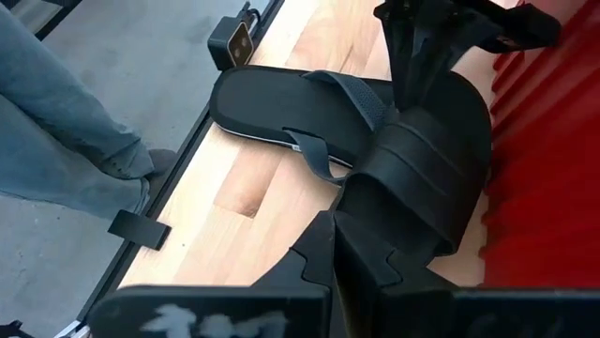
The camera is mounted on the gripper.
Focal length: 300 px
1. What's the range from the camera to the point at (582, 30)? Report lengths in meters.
0.204
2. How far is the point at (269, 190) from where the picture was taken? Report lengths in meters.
0.311
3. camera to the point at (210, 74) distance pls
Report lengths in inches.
53.9
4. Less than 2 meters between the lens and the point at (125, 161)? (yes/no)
Yes.
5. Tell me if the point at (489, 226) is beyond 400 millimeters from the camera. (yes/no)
No.
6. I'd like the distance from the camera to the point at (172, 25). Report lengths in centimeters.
150.8
